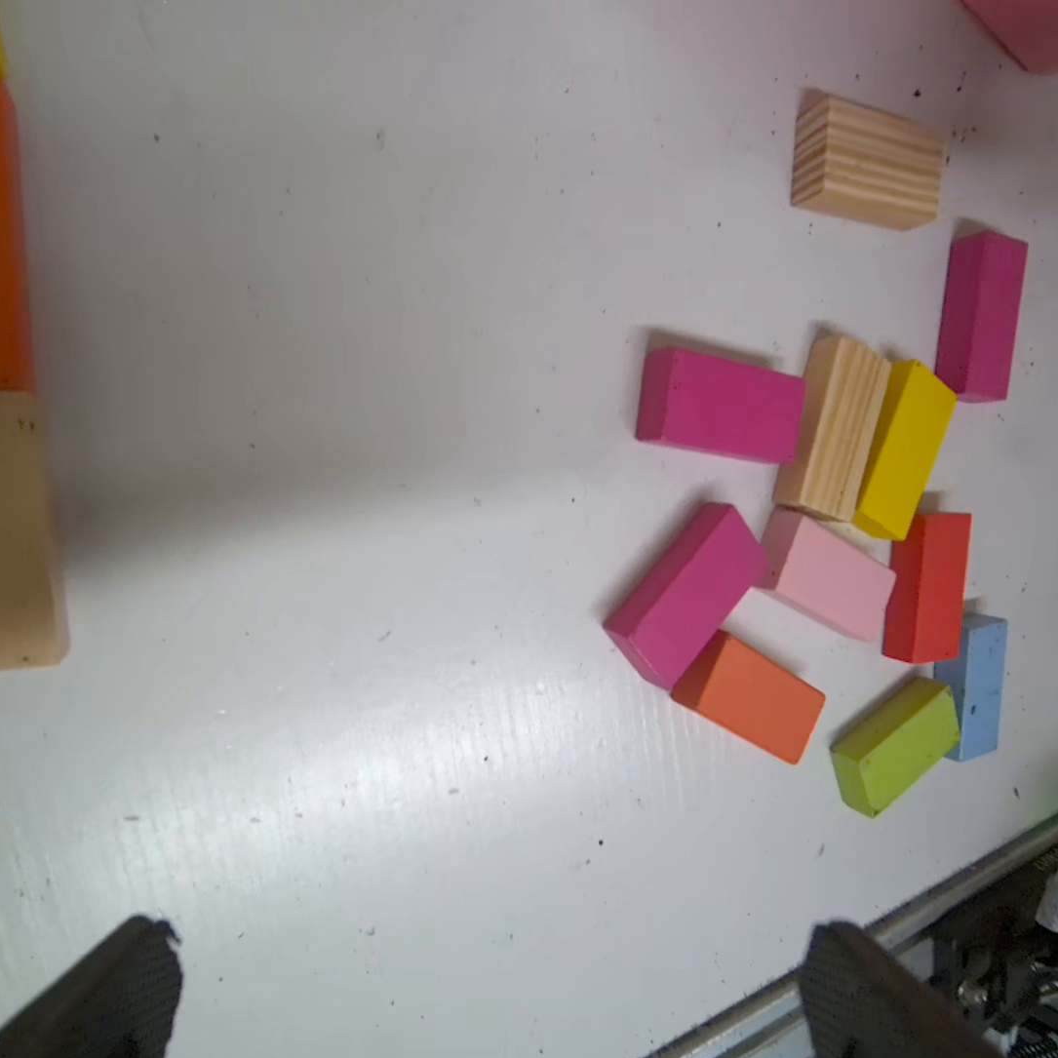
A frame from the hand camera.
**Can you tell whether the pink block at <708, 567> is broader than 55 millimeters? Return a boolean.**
false

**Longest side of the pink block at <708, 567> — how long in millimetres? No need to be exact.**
62 millimeters

